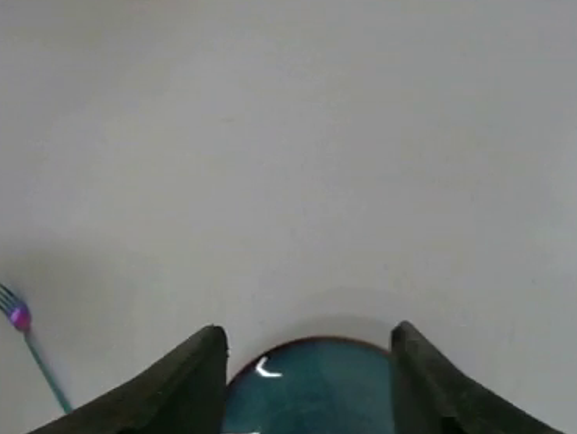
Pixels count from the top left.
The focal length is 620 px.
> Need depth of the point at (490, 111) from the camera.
About 0.419m.
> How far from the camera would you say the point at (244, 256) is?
About 0.495m.
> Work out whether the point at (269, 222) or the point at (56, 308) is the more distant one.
The point at (56, 308).
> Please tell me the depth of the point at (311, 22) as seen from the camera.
About 0.508m.
